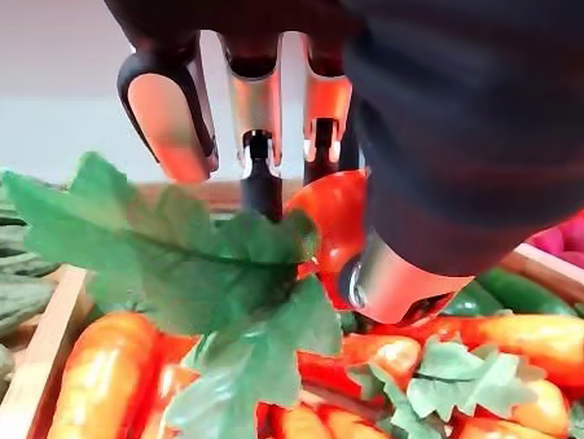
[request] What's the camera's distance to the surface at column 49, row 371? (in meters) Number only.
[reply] 0.202
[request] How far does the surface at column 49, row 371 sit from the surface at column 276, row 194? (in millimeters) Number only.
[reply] 155
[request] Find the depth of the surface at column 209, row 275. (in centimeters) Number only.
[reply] 12.2
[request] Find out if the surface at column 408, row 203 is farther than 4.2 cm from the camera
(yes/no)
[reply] yes
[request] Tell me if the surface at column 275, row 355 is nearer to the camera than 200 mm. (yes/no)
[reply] yes
